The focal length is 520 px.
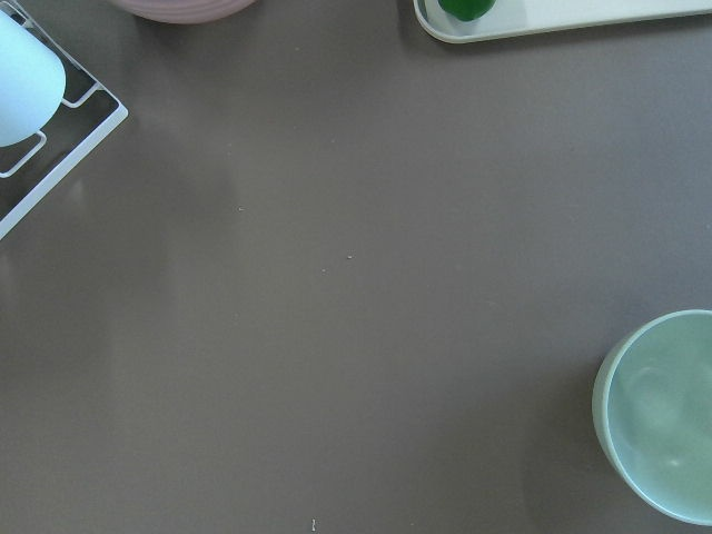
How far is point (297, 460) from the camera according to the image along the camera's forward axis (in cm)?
37.3

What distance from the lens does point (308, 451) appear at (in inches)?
14.75

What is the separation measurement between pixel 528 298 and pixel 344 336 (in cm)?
14.4

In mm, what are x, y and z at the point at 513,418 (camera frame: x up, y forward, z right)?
(-110, 383, 116)

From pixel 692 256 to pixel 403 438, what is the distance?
267mm

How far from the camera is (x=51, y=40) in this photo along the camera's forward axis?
0.405 m

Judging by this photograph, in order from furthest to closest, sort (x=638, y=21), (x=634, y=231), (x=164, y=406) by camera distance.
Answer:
(x=638, y=21)
(x=634, y=231)
(x=164, y=406)

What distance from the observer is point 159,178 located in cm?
40.0

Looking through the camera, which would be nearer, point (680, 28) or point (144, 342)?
point (144, 342)

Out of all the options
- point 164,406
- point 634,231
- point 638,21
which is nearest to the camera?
point 164,406

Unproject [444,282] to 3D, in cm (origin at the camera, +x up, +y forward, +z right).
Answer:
(-0.9, 39.5, 6.7)

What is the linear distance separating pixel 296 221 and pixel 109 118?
0.539 ft

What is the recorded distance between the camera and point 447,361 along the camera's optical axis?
387 millimetres

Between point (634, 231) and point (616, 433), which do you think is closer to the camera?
point (616, 433)

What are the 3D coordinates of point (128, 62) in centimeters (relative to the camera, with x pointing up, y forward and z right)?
(16.5, 41.2, -18.2)

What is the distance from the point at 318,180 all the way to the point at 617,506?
12.95 inches

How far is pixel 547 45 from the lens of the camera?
0.426 meters

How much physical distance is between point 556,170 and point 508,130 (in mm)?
50

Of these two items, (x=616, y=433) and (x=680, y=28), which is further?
(x=680, y=28)

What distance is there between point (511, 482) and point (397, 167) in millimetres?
250

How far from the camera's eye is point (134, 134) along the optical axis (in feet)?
1.326

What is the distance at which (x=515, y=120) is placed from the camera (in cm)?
41.6

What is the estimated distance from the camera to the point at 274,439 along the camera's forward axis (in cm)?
37.5
